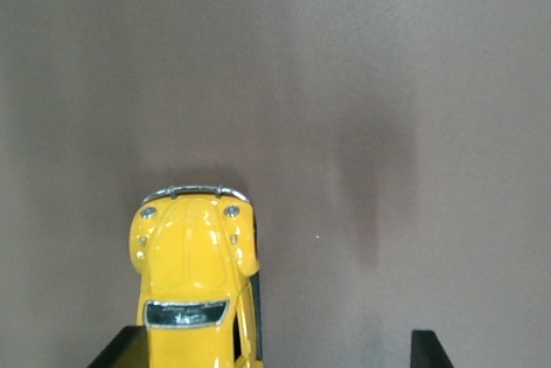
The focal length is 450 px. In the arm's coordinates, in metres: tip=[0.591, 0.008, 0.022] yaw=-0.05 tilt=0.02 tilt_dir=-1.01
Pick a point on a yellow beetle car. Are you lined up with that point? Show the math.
Yellow beetle car: at (192, 236)
Spot straight below the gripper: (285, 313)
Error right in the picture ≈ -0.030 m
Error up in the picture ≈ 0.041 m
Picture right, in the arm's axes = (cos(yaw), sin(yaw)) = (cos(-0.05), sin(-0.05)) = (0.999, -0.050)
Picture up, in the arm's axes = (-sin(yaw), cos(yaw)) = (0.050, 0.999)
Move = error right × picture right + error up × picture up = -0.030 × (0.999, -0.050) + 0.041 × (0.050, 0.999) = (-0.028, 0.042) m
Target = tip + move = (0.591, 0.008) + (-0.028, 0.042) = (0.563, 0.050) m
Distance to move = √((-0.028)² + 0.042²) = 0.050 m
Lined up (within 0.02 m)? 0.050 ≥ 0.02, so no
